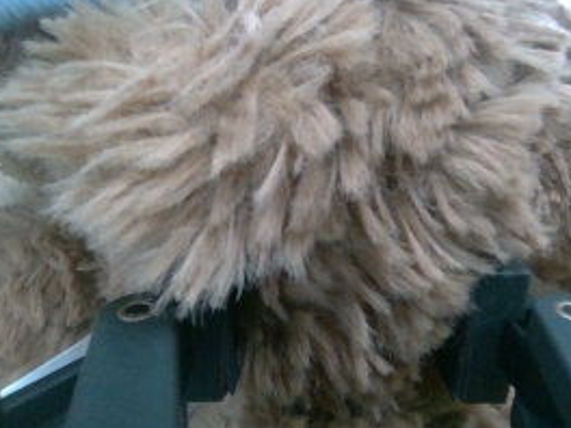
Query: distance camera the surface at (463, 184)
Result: Approx. 7.1 cm
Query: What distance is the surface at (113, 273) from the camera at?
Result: Approx. 7.4 cm
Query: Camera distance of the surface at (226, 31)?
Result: Approx. 7.4 cm
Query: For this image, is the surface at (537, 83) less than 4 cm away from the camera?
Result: No
